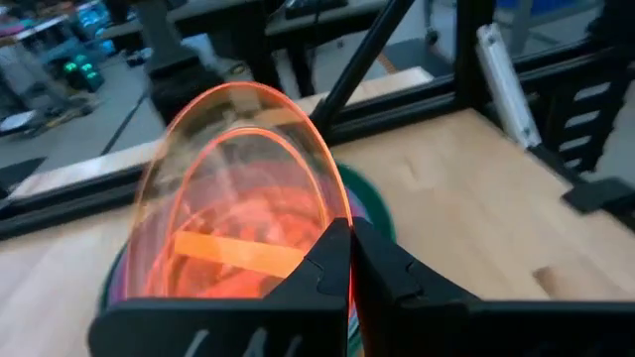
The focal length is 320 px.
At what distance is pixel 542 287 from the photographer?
23.8 centimetres

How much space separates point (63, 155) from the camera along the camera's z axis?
2.886 m

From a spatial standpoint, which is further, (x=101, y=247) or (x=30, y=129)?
(x=30, y=129)

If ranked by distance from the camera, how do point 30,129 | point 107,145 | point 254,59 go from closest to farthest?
point 254,59, point 107,145, point 30,129

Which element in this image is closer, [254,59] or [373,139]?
[373,139]

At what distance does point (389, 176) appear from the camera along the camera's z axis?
0.374 m

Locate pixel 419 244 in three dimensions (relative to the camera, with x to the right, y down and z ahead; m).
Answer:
(0.090, 0.057, 0.291)

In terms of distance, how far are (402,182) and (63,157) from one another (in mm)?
3453

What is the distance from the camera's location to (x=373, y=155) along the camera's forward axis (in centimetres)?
41.1

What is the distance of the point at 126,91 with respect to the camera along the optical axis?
400.3cm

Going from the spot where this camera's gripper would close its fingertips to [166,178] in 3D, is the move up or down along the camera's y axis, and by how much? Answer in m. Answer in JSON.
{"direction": "up", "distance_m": 0.021}

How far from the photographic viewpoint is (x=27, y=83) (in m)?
3.869

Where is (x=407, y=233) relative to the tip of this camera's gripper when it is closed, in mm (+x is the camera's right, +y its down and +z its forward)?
(72, 30, 195)

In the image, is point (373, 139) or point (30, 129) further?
point (30, 129)

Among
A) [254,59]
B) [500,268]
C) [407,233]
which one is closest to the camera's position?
[500,268]

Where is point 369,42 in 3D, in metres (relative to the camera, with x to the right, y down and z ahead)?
(0.060, -0.169, 0.388)

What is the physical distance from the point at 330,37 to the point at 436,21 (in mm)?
2896

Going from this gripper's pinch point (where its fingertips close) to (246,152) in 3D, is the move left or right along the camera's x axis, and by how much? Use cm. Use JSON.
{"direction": "left", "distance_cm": 4.5}

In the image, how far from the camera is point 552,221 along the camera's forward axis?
28.1 cm

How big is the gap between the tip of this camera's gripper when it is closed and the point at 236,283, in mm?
60

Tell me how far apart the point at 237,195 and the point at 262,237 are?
0.97 inches

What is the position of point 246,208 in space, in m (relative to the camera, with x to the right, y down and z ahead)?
(-0.034, 0.012, 0.147)

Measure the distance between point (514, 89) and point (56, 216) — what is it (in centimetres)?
61.2

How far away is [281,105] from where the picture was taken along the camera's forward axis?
14.3 cm

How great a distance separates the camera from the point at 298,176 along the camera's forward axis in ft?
0.459

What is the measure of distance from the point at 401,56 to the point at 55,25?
177.08 inches

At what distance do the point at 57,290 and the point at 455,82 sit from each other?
54.3 centimetres
